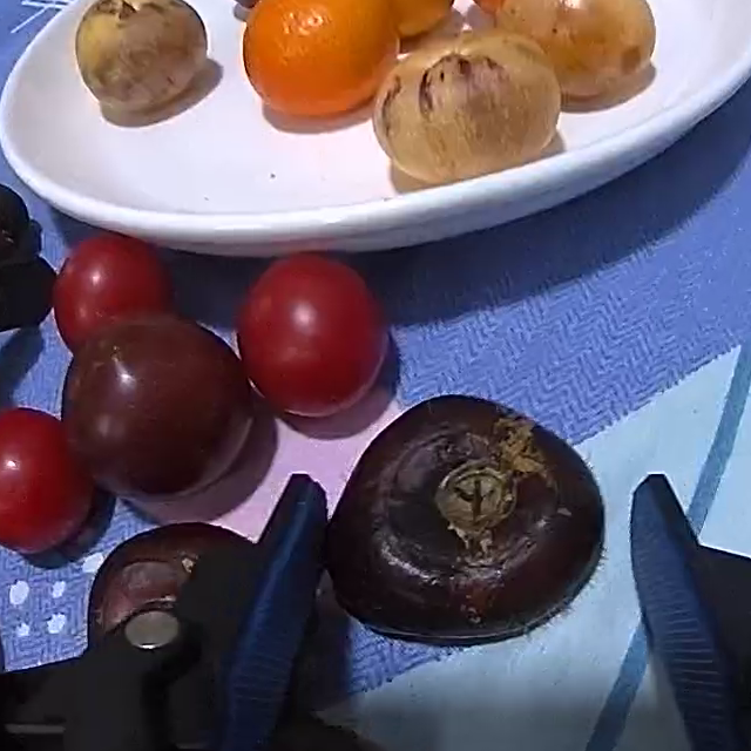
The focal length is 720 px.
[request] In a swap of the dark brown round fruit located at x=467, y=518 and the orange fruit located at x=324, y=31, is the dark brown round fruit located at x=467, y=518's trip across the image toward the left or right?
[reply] Left.
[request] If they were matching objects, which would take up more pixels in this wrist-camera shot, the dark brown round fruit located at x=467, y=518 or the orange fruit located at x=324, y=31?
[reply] The dark brown round fruit.
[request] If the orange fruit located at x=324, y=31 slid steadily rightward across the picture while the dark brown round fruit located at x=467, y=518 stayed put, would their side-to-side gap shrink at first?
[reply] Yes.
